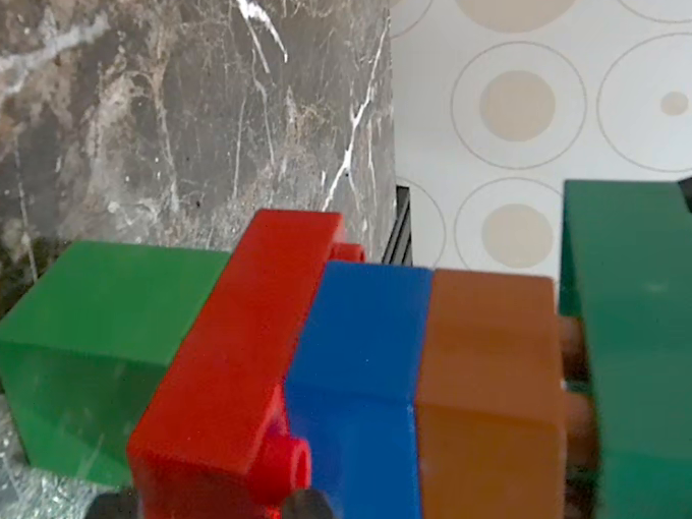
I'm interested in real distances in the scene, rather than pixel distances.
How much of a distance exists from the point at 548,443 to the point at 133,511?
0.180 ft

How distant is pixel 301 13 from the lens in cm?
30.7

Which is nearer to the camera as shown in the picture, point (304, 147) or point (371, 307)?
point (371, 307)

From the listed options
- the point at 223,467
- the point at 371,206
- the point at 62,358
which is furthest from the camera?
the point at 371,206

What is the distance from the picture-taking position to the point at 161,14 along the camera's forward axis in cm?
17.7

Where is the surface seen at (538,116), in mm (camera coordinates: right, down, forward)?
(158, -117, 616)

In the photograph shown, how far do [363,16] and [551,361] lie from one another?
1.198ft

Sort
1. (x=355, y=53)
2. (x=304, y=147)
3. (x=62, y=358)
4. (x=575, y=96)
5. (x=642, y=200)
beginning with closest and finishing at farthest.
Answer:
(x=62, y=358)
(x=642, y=200)
(x=304, y=147)
(x=355, y=53)
(x=575, y=96)

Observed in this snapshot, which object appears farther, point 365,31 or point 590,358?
point 365,31

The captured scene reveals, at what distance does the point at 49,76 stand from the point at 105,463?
0.240ft

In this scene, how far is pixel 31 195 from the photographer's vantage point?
13.0 cm

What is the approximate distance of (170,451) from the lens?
0.328ft

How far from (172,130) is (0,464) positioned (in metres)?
0.095

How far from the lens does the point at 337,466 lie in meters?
0.112

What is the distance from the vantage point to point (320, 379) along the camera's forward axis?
0.356 feet

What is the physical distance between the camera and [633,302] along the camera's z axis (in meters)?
0.119

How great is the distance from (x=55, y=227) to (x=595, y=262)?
0.339 feet

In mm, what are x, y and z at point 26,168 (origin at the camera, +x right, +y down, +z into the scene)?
(-64, -17, 128)

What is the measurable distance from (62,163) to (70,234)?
0.015 meters

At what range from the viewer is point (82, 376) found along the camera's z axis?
12.1 centimetres

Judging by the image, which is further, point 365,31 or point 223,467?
point 365,31

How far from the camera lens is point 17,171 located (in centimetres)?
12.5

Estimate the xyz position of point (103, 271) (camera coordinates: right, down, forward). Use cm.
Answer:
(-4.9, 0.3, 13.4)
